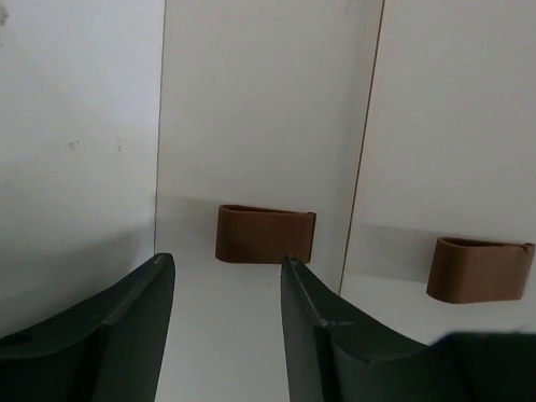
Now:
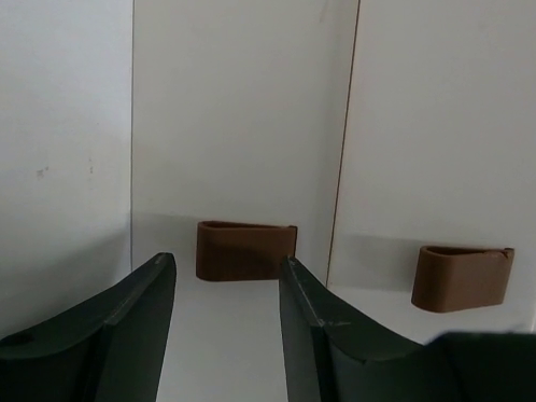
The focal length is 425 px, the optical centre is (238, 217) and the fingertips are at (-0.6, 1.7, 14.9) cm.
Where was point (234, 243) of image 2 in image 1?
[253, 226]
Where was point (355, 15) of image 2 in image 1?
[380, 9]
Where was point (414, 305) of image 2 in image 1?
[430, 295]
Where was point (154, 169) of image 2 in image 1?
[178, 153]
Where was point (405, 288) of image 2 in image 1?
[420, 278]
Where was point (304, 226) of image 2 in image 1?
[322, 214]
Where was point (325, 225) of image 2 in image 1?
[343, 215]
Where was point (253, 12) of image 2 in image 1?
[278, 5]
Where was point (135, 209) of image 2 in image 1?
[160, 190]
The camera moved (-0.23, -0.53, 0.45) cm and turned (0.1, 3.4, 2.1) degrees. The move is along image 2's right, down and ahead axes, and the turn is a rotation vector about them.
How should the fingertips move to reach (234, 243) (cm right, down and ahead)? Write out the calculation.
In image 1: (253, 226)
Lens distortion: small
Corrected for the turn = (253, 226) rotated by (-0.1, -3.4, -2.1) degrees = (228, 227)
Shift in y = 227 - 243 = -16 px
Pixels from centre = 227 - 217 = 10 px
Depth = (focal length · move down - pixels from centre · move ahead) / shift = (425 · (-0.53) - 10 · 0.45) / (-16) = (-225.25 - 4.5) / (-16) = -229.75 / (-16) = 14.4 cm
Right of the camera = (x - centre x) · depth / focal length = (234 - 238) · 14.4 / 425 = -0.1 cm
Down from the camera = (y - centre y) · depth / focal length = (243 - 217) · 14.4 / 425 = 0.9 cm
From the fingertips = (right, down, depth) - fingertips = (-0.1, 0.9, 14.4) - (-0.6, 1.7, 14.9) = (0.5, -0.8, -0.5) cm
Between the fingers? yes
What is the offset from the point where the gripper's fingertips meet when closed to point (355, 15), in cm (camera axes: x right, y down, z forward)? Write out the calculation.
In image 1: (380, 9)
Lens distortion: small
Corrected for the turn = (380, 9) rotated by (-0.1, -3.4, -2.1) degrees = (345, 9)
Shift in x = 345 - 355 = -10 px
Pixels from centre = 345 - 238 = 107 px
Depth = (focal length · move right - pixels from centre · move ahead) / shift = (425 · (-0.23) - 107 · 0.45) / (-10) = (-97.75 - 48.15) / (-10) = -145.9 / (-10) = 14.6 cm
Right of the camera = (x - centre x) · depth / focal length = (355 - 238) · 14.6 / 425 = 4.0 cm
Down from the camera = (y - centre y) · depth / focal length = (15 - 217) · 14.6 / 425 = -6.9 cm
From the fingertips = (right, down, depth) - fingertips = (4.0, -6.9, 14.6) - (-0.6, 1.7, 14.9) = (4.6, -8.6, -0.3) cm
Between the fingers? no
